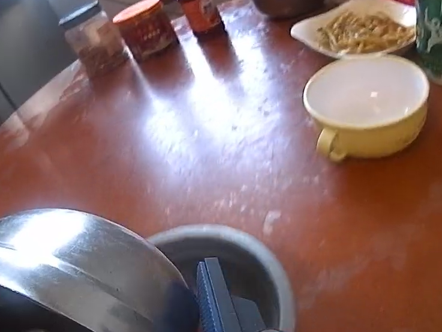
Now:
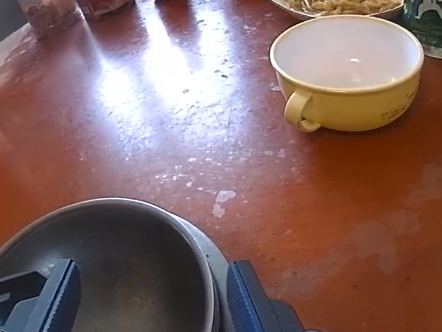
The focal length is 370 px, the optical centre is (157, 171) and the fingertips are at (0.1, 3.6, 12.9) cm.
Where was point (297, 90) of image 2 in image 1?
[326, 127]
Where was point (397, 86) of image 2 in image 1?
[408, 118]
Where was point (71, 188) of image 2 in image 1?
[139, 218]
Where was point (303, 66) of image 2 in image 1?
[331, 104]
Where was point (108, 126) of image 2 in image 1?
[168, 161]
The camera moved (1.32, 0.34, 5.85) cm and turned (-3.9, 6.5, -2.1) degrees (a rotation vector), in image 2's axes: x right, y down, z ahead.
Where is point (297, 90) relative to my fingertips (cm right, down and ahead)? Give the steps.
In image 1: (326, 127)
Lens distortion: too large to triangulate
Depth ≈ 21.8 cm
Right of the camera ≈ 8.8 cm
Down from the camera ≈ -5.1 cm
From the fingertips = (right, down, depth) − fingertips = (8.8, -5.1, 21.8) − (0.1, 3.6, 12.9) = (8.7, -8.7, 8.9) cm
Between the fingers? no
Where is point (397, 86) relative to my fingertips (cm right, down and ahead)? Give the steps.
In image 1: (408, 118)
Lens distortion: too large to triangulate
Depth ≈ 18.3 cm
Right of the camera ≈ 14.3 cm
Down from the camera ≈ -5.1 cm
From the fingertips = (right, down, depth) − fingertips = (14.3, -5.1, 18.3) − (0.1, 3.6, 12.9) = (14.2, -8.7, 5.4) cm
Between the fingers? no
